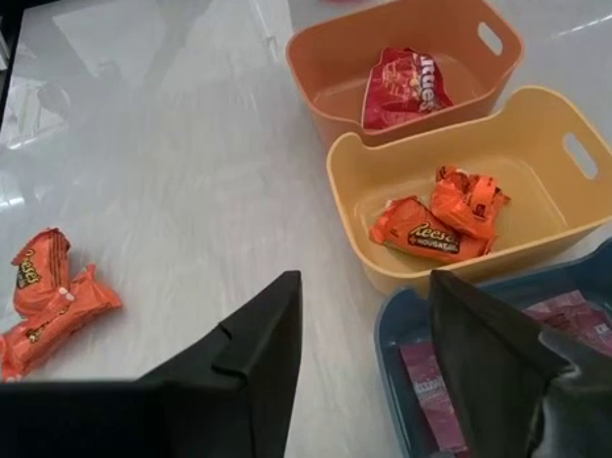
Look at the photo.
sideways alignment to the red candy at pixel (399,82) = 4.1 cm right
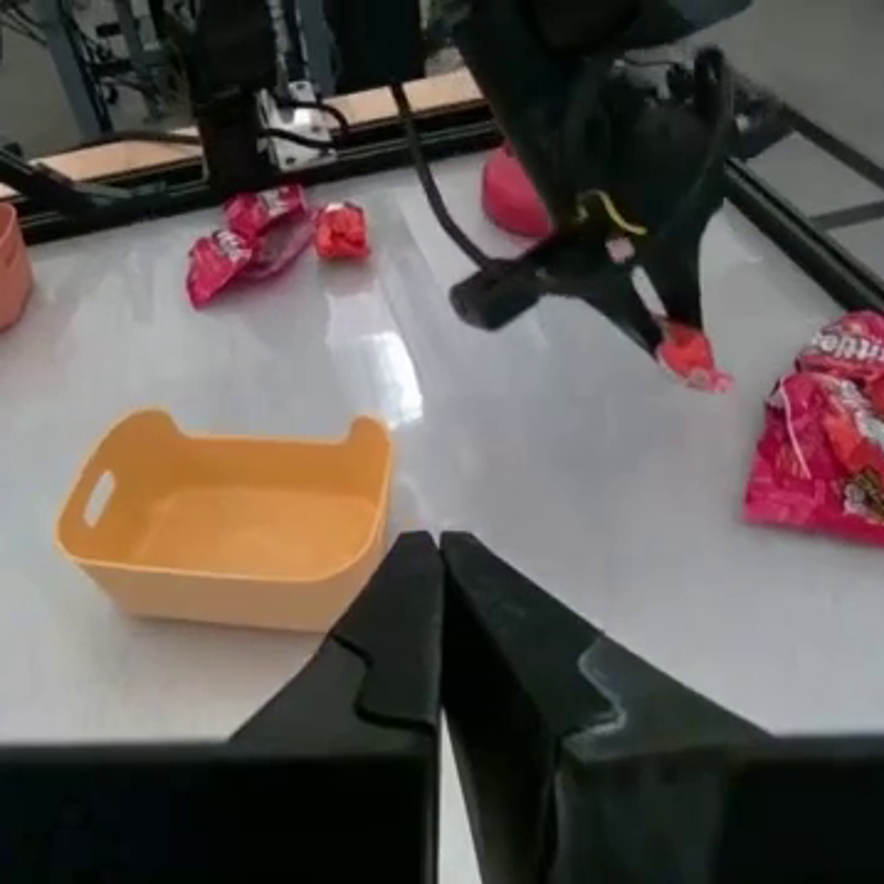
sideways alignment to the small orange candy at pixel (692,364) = 15.9 cm right
